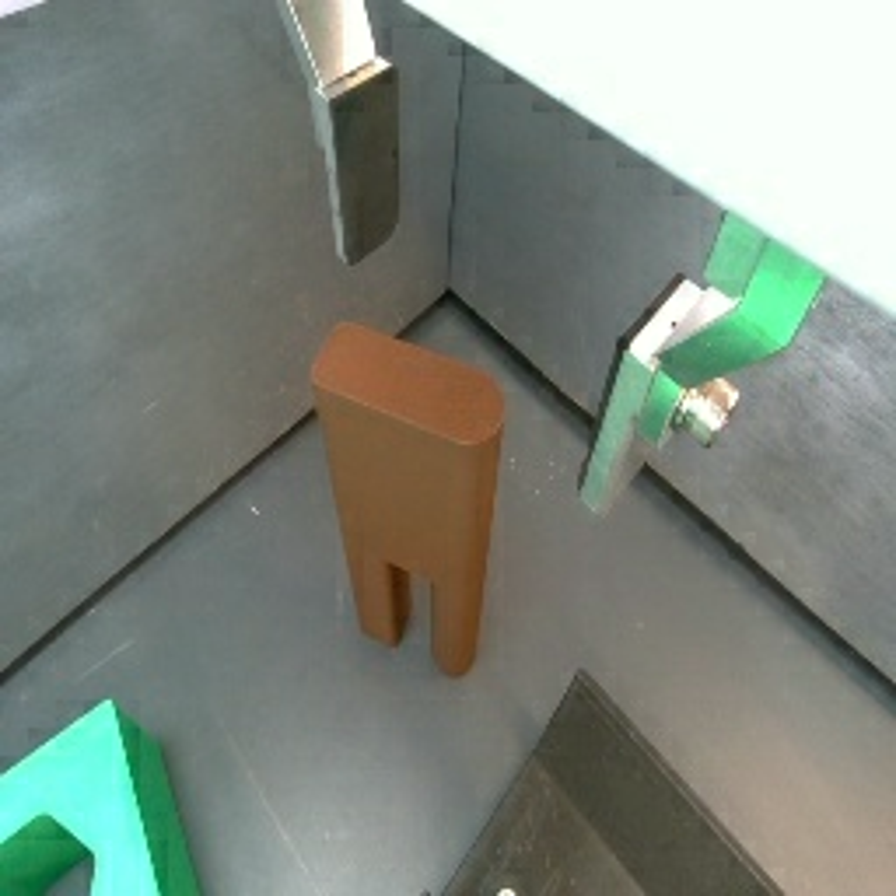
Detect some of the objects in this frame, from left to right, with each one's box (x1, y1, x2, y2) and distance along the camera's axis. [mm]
green plastic block: [0, 700, 200, 896], 213 mm
brown two-legged block: [312, 326, 504, 676], 172 mm
dark metal tray: [444, 672, 780, 896], 245 mm

